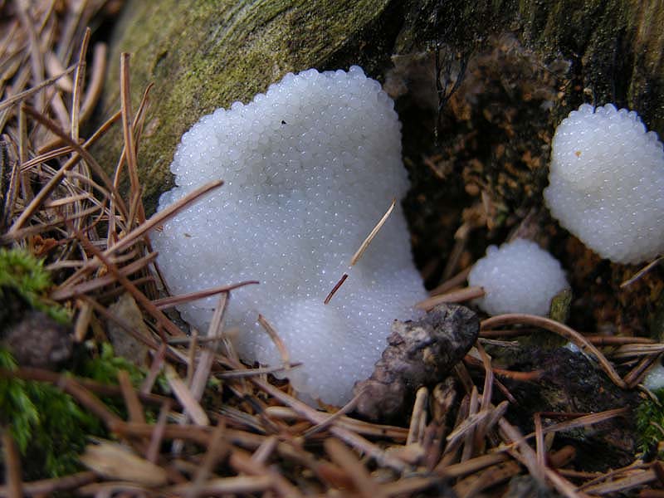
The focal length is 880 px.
gripper aperture needed for the small white fungus clump near <298, 226>? A rough figure will do.
=> 0.03 m or so.
Find the distance between the small white fungus clump near <298, 226> and the camera. A rough figure will do.
=> 0.10 m.
How far off is the piece of bark debris near <417, 358> from whoever took this picture? A rough figure will do.
=> I'd estimate 0.09 m.
check: width of the piece of bark debris near <417, 358> < 0.02 m?
=> yes
